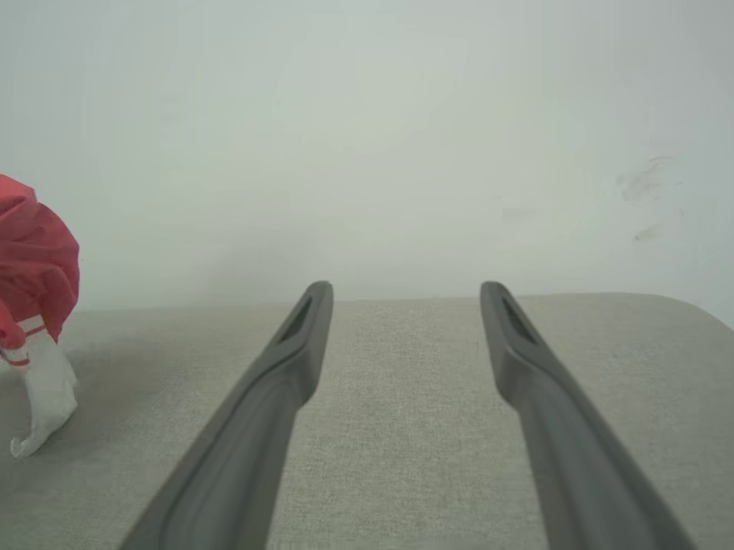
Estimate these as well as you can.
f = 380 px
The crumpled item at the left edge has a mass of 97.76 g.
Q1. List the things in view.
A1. In view are two grey gripper fingers, a crumpled item with a white end at the left edge, a grey surface and a pale wall.

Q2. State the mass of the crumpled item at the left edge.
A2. The crumpled item at the left edge has a mass of 97.76 g.

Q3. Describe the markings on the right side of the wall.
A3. There are a few faint, darker smudges or scuffs on the pale wall.

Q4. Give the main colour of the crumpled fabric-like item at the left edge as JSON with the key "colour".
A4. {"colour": "red"}

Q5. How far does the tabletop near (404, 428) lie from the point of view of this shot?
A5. approx. 29.4 cm

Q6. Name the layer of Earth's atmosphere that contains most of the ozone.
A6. The stratosphere

